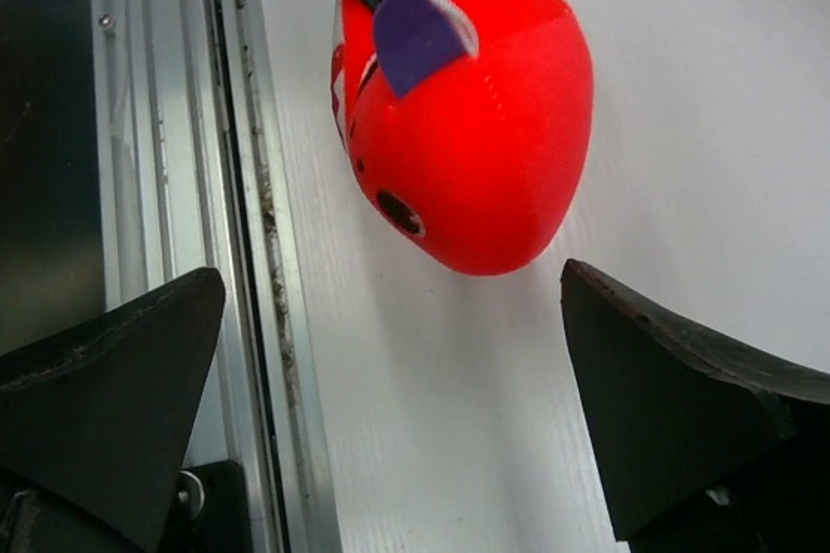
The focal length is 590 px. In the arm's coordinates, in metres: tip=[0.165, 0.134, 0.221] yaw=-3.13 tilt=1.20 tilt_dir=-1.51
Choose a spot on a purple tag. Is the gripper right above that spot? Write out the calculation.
Purple tag: at (421, 37)
Spot straight below the gripper: (446, 347)
Error right in the image ≈ 0.008 m, ignoring height (the point only appears left of the landing spot because of the viewpoint)
Error up in the image ≈ 0.078 m
Image right, in the arm's axes = (cos(yaw), sin(yaw)) = (cos(-3.13), sin(-3.13)) = (-1.000, -0.012)
Image up, in the arm's axes = (-sin(yaw), cos(yaw)) = (0.012, -1.000)
Move = error right × image right + error up × image up = 0.008 × (-1.000, -0.012) + 0.078 × (0.012, -1.000) = (-0.007, -0.078) m
Target = tip + move = (0.165, 0.134) + (-0.007, -0.078) = (0.158, 0.056) m
Distance to move = √((-0.007)² + (-0.078)²) = 0.078 m
Lined up (within 0.02 m)? 0.078 ≥ 0.02, so no
